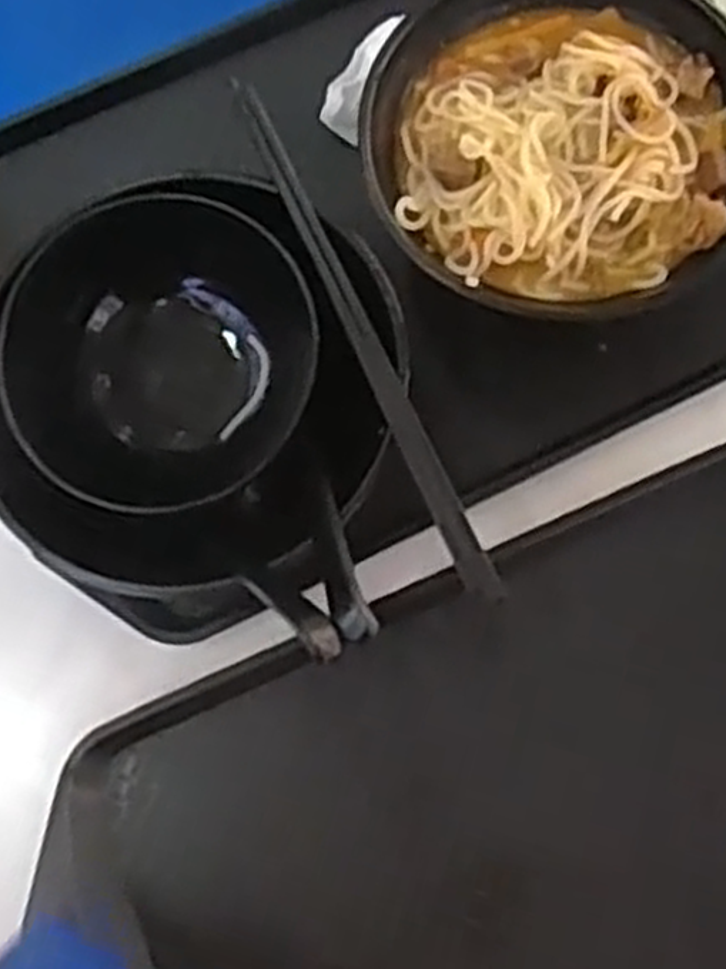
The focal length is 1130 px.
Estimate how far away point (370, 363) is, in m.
0.49
